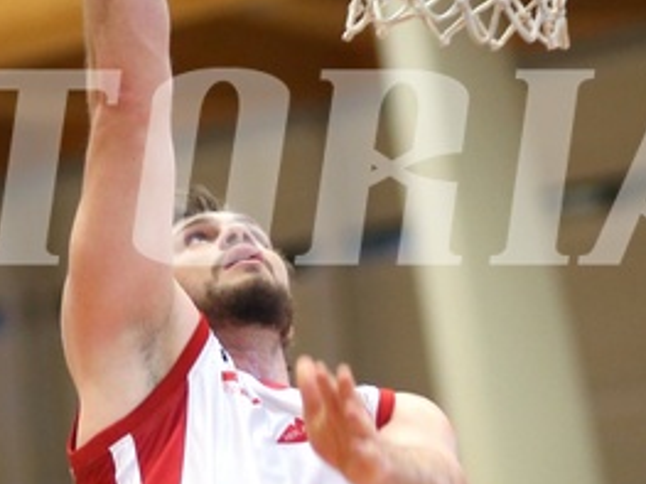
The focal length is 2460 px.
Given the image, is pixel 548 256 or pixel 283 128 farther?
pixel 283 128

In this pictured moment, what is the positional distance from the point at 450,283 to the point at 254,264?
9.00 metres

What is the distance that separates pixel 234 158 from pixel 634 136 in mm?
3635

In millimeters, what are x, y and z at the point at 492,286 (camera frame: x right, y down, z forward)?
(935, 244, 13635)

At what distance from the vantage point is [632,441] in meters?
19.0

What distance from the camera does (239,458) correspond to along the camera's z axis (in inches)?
171

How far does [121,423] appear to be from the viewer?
4370 mm

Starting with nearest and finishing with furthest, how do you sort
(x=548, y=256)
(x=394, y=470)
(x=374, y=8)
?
(x=394, y=470), (x=374, y=8), (x=548, y=256)

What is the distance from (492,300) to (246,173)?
26.5 ft

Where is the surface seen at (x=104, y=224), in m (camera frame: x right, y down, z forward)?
(-0.39, -0.03, 4.33)

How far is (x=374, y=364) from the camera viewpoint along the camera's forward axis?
20.3 metres

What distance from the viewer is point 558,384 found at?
44.8ft

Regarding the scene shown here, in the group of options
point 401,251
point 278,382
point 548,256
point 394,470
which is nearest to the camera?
point 394,470

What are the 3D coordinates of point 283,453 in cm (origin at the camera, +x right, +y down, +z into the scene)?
(-7, 38, 438)

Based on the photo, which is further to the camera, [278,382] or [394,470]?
[278,382]

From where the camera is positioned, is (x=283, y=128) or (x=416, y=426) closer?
(x=416, y=426)

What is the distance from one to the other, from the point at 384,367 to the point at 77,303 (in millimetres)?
15902

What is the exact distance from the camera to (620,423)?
1907 cm

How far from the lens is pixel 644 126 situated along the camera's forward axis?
62.7 ft

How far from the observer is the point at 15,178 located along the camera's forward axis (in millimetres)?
21660

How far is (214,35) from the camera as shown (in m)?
18.3

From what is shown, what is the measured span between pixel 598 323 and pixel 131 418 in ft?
49.4

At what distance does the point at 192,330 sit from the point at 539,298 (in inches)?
372
